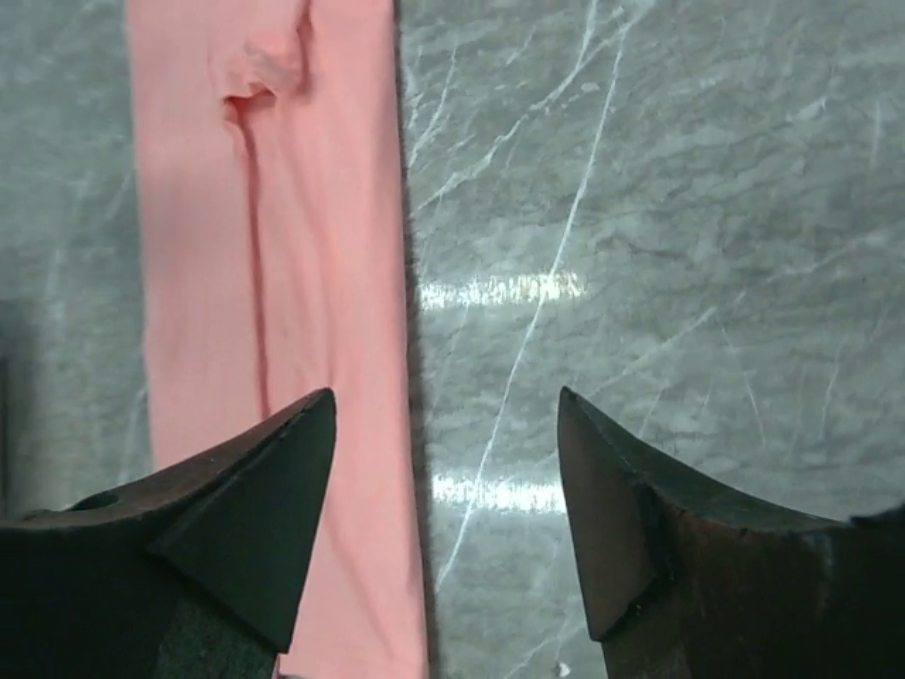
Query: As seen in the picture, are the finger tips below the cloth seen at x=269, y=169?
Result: yes
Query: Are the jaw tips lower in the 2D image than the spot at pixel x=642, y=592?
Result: no
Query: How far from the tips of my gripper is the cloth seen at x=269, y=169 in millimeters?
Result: about 299 mm
